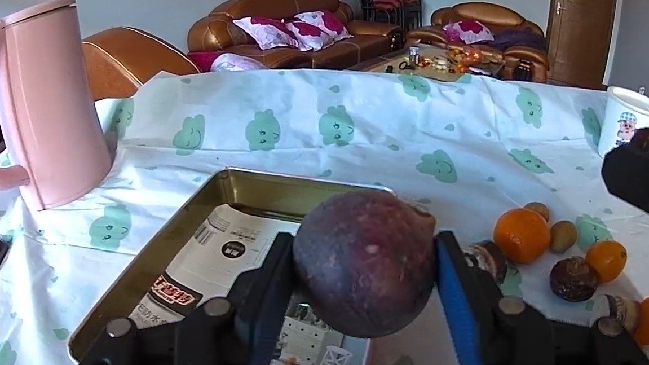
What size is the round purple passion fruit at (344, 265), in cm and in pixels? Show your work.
Physical size ≈ 4.3 cm
Edge pixels: (295, 267), (435, 262)
Size in the image = √((435 − 295)² + (267 − 262)²) = 140 px
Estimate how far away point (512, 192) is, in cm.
33.3
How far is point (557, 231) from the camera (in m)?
0.25
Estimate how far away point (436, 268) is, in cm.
10.5
